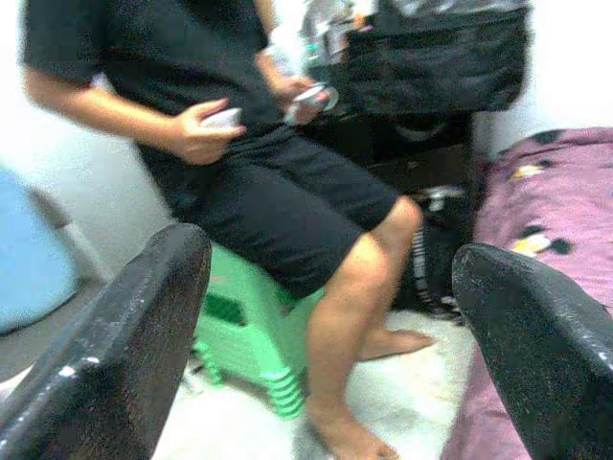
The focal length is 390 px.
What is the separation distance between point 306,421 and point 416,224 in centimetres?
57.8

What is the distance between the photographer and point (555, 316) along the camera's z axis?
6.5cm

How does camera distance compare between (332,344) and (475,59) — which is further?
(475,59)

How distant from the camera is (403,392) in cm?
102.4

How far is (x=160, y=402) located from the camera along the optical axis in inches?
2.93

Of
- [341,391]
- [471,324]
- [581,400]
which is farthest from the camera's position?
[341,391]

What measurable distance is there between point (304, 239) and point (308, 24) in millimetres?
834

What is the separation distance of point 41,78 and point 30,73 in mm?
19

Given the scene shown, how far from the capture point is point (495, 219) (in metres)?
1.06

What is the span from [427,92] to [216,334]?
31.98 inches

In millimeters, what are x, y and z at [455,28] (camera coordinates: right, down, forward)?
(337, -470, 893)

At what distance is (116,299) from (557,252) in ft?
2.87

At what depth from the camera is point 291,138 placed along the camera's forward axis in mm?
889

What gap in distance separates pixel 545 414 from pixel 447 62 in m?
0.99

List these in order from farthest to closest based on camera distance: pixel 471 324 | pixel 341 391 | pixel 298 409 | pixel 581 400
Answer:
pixel 298 409, pixel 341 391, pixel 471 324, pixel 581 400

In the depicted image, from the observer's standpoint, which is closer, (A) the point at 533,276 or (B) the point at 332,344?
(A) the point at 533,276

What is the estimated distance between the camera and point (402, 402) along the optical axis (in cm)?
99.7

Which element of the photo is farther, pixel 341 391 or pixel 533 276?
pixel 341 391

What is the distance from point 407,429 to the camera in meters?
0.94

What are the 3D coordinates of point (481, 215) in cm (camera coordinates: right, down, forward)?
(50.0, -4.9, 113.1)

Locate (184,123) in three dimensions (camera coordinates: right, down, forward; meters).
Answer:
(-0.202, -0.176, 0.629)

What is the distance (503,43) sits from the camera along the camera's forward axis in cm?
88.7

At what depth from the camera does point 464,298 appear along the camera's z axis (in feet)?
0.33
